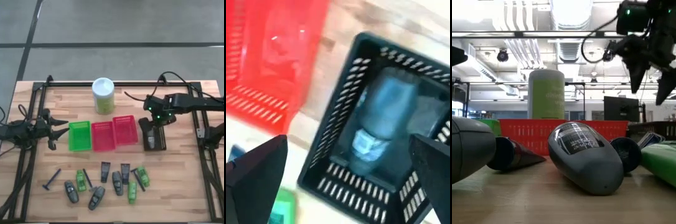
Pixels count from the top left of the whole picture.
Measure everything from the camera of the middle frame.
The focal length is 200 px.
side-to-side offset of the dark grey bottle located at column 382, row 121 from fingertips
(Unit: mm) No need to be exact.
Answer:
Right by 29 millimeters
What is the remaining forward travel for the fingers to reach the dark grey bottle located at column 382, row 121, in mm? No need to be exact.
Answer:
58 millimeters
